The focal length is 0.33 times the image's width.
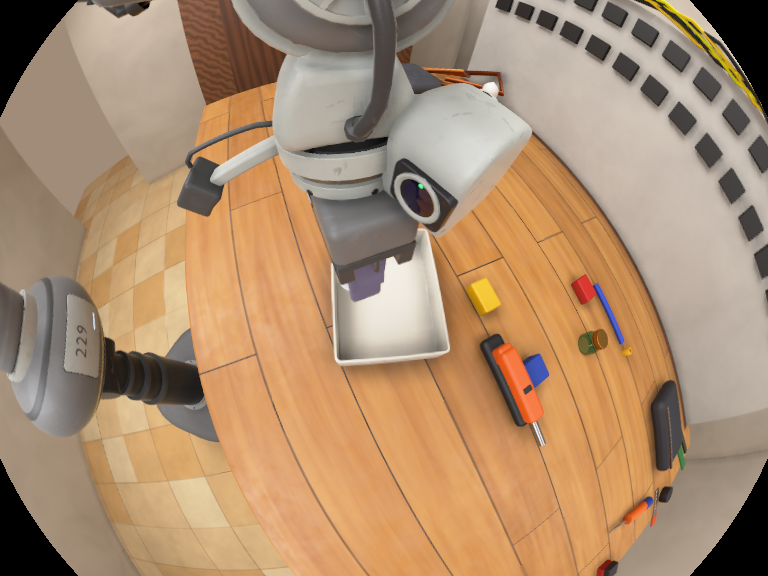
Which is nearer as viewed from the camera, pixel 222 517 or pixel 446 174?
pixel 446 174

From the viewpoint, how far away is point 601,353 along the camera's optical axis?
440 millimetres

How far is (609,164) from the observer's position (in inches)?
21.44

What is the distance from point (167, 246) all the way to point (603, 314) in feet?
7.037

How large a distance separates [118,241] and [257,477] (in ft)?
7.197

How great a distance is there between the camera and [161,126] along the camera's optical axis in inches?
42.78

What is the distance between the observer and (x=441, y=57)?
156.6cm

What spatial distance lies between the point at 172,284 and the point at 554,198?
1.858 meters

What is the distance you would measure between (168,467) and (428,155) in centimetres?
165.0

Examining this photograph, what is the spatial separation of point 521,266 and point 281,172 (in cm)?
60.3

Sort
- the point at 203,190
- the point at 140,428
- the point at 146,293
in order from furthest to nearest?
the point at 146,293 > the point at 140,428 > the point at 203,190

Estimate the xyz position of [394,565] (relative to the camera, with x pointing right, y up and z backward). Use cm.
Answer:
(1.8, -48.2, -24.8)

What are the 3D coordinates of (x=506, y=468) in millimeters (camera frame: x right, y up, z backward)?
(220, -324, -336)

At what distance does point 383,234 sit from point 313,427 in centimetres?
34.9

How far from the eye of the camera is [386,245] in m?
0.132

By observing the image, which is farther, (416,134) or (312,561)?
(312,561)

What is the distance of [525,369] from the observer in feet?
1.175

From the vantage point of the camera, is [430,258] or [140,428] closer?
[430,258]

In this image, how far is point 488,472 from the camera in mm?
333

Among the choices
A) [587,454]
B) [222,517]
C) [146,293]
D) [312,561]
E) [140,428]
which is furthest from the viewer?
[146,293]

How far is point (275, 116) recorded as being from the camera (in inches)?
2.75

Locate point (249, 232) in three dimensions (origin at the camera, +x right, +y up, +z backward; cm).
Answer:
(-27.9, 11.5, -46.6)

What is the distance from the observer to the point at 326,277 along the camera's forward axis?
0.445m
